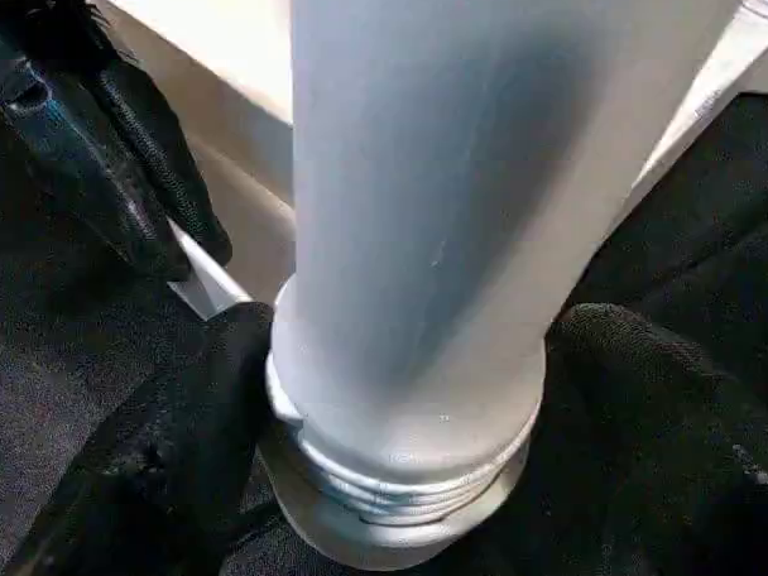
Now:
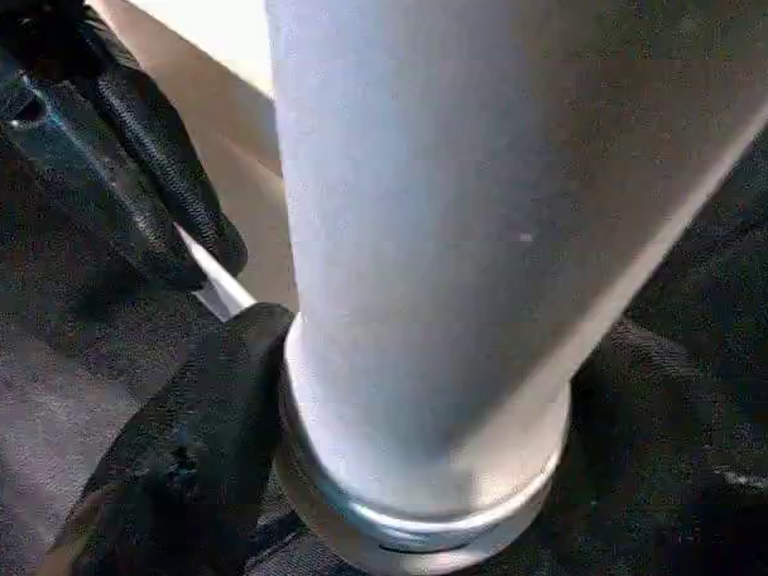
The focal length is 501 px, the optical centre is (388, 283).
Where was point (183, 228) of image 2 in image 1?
[173, 219]
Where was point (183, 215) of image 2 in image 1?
[179, 202]
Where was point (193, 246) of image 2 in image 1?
[182, 236]
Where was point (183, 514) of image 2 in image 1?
on the gripper
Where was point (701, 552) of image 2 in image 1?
on the gripper
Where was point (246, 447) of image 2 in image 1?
on the gripper
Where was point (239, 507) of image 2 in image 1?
on the gripper
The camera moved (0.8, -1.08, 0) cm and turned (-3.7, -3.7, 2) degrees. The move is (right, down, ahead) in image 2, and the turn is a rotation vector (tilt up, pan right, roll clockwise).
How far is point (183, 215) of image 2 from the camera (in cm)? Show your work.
Same point in image 1: (179, 202)
Lens distortion: small
Corrected for the turn = (179, 202) rotated by (3.7, 3.7, -2) degrees = (211, 178)
Disparity in y = 178 - 215 = -37 px
Pixels from centre = 178 - 283 = -105 px
Depth = (focal length * move down - pixels from centre * move ahead) / disparity = (501 * (-1.08) - (-105) * 0) / (-37) = (-541.08 - 0) / (-37) = -541.08 / (-37) = 14.6 cm
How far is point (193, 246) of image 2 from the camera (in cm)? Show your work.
Same point in image 1: (182, 236)
Lens distortion: small
Corrected for the turn = (182, 236) rotated by (3.7, 3.7, -2) degrees = (215, 211)
Disparity in y = 211 - 246 = -35 px
Pixels from centre = 211 - 283 = -72 px
Depth = (focal length * move down - pixels from centre * move ahead) / disparity = (501 * (-1.08) - (-72) * 0) / (-35) = (-541.08 - 0) / (-35) = -541.08 / (-35) = 15.5 cm
